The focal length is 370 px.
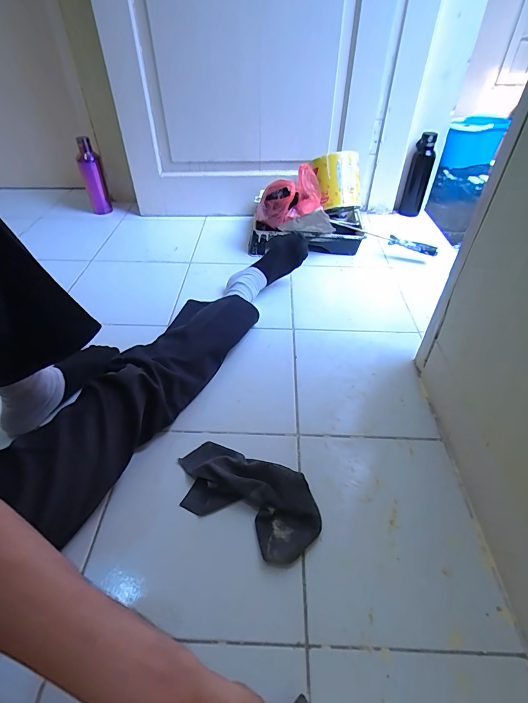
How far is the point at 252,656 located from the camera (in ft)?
1.418

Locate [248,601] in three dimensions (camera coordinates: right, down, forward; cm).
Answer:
(-2.0, 32.4, 47.4)

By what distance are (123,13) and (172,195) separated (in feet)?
1.537

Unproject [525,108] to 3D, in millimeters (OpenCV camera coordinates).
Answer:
(350, -325, 490)

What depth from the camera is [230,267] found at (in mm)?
1063

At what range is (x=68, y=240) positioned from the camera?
1.284 m

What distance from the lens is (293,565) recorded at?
0.499 m

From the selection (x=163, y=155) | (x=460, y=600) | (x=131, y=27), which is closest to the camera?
(x=460, y=600)

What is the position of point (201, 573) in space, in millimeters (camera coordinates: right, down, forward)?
(-85, 302, 497)

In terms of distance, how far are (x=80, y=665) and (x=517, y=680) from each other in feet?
1.549

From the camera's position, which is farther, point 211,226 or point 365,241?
point 211,226

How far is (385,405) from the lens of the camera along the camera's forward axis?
2.336 ft

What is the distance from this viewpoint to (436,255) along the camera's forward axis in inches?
42.20

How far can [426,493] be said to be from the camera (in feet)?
1.902

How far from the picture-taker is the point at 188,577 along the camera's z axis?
0.494 m

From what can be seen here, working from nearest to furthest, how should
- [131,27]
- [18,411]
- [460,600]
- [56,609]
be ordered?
[56,609] → [460,600] → [18,411] → [131,27]

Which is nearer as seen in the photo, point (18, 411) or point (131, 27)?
point (18, 411)

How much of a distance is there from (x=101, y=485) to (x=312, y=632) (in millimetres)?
342

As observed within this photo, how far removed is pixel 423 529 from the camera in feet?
1.773

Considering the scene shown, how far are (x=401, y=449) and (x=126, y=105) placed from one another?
1.221 metres

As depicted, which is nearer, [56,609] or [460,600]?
[56,609]

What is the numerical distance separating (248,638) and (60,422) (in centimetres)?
38.3

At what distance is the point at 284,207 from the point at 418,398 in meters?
0.602
